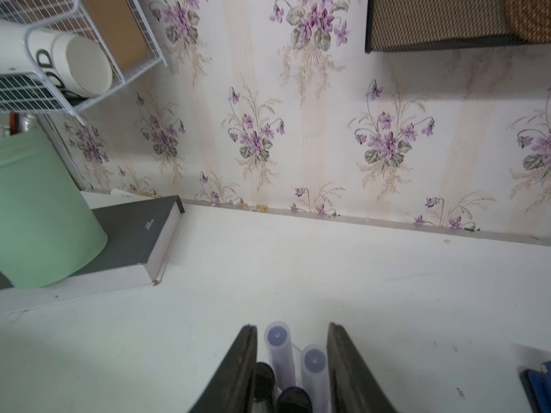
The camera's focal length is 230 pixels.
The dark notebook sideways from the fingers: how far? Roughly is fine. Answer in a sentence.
The sideways correction needed to align the end effector with the dark notebook is 0.28 meters left.
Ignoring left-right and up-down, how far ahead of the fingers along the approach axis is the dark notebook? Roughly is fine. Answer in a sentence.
The approach depth from the fingertips to the dark notebook is about 0.27 meters.
